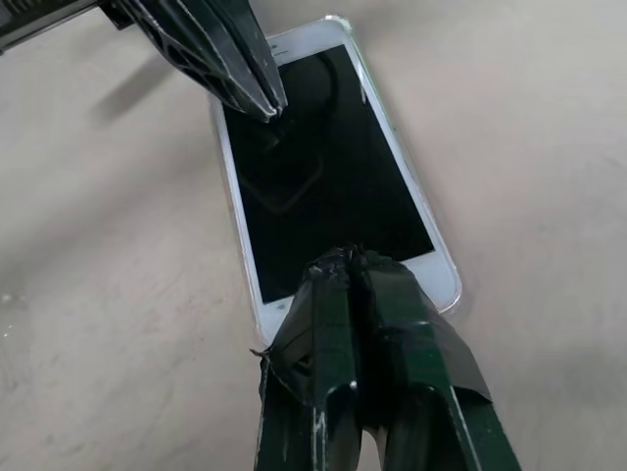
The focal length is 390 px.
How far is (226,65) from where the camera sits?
0.114 meters

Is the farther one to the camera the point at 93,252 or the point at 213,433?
the point at 93,252

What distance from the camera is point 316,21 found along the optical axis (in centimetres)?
15.2

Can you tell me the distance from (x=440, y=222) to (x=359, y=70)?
6.6cm

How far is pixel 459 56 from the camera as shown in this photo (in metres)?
0.135

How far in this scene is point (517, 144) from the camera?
0.119 meters

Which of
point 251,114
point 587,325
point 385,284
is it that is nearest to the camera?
point 385,284

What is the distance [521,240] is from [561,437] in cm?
4.9

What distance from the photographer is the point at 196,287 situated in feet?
0.413

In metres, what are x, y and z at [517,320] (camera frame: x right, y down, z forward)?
(0.055, 0.022, 0.101)

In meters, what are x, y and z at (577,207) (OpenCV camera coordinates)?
(0.077, -0.008, 0.109)

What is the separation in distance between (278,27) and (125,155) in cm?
7.9

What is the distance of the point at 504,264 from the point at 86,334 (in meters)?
0.133

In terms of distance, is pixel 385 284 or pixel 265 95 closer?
pixel 385 284

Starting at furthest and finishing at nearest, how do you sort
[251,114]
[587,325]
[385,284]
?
[251,114]
[587,325]
[385,284]

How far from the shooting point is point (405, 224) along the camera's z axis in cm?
11.8

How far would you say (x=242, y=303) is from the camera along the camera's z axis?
12.0 centimetres

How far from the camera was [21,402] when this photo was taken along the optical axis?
123mm

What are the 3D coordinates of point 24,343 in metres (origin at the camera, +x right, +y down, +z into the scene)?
(-0.098, 0.037, 0.131)

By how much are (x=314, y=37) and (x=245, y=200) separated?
2.83 inches

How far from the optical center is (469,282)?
0.107 m

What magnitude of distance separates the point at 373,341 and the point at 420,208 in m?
0.065

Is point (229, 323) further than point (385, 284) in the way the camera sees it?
Yes
